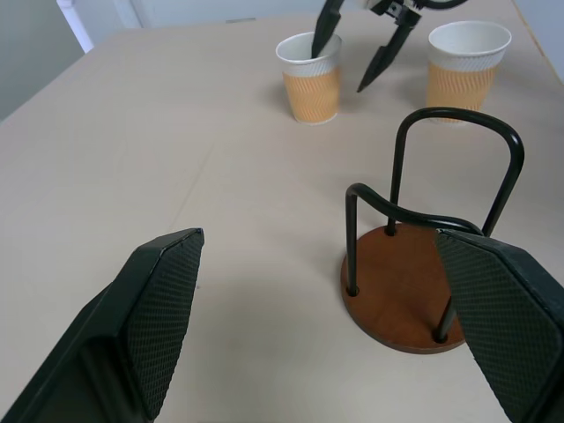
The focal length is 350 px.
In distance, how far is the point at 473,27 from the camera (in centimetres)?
33.9

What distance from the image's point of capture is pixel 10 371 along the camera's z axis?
263mm

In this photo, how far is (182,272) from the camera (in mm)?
87

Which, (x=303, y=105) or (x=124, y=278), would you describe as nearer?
(x=124, y=278)

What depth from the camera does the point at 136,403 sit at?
65mm

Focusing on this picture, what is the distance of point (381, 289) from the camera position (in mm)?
251

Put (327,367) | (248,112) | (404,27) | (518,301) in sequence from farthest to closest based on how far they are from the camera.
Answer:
1. (248,112)
2. (404,27)
3. (327,367)
4. (518,301)

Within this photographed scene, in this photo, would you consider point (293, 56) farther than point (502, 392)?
Yes

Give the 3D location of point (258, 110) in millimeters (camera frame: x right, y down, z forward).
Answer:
(-30, -130, 437)

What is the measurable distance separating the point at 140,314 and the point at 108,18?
3.218 ft

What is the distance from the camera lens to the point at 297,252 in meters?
0.287

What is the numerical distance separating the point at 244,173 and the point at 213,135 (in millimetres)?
85

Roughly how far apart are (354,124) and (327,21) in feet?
0.360

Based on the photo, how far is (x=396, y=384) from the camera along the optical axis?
0.697 ft

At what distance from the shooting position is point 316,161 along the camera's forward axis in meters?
0.359

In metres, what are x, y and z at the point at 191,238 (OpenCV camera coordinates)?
(-0.024, 0.007, 0.094)

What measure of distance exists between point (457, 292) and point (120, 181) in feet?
1.242

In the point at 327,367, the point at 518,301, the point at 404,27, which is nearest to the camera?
the point at 518,301

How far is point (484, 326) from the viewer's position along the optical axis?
0.260 ft

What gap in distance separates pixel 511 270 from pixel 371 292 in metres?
0.187

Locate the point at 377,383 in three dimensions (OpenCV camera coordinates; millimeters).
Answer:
(60, 107, 215)

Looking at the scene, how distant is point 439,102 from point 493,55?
2.47 inches
